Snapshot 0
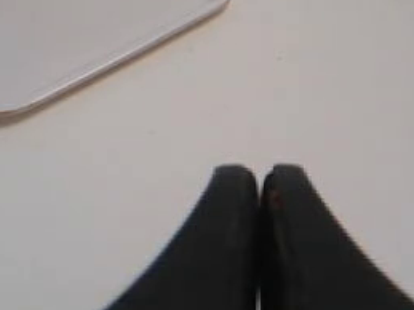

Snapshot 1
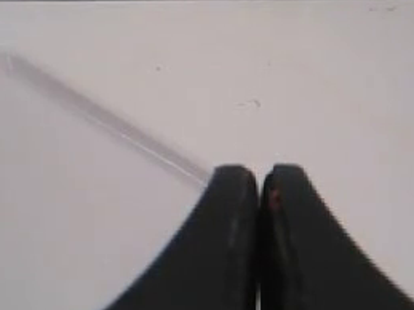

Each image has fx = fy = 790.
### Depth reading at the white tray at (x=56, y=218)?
50.1 cm

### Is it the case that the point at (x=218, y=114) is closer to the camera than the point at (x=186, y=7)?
yes

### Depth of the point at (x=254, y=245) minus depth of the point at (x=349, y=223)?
-40.5 cm

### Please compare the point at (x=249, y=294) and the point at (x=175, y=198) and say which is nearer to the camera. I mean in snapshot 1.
the point at (x=249, y=294)

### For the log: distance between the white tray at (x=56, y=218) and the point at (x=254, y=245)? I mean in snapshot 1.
41.5 cm

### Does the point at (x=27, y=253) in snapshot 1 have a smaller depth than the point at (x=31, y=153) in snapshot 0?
no

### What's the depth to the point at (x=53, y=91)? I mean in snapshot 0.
42.9 cm

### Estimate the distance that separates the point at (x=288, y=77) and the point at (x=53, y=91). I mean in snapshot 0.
13.1 cm

